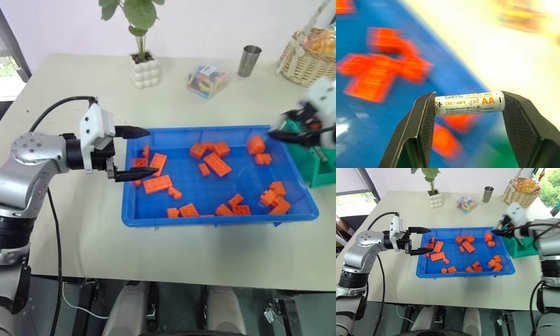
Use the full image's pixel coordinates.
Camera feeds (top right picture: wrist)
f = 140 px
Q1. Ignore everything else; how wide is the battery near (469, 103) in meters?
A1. 0.013 m

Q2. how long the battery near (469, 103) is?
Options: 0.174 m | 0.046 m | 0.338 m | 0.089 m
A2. 0.046 m

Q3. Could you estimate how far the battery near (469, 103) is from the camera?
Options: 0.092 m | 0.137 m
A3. 0.092 m

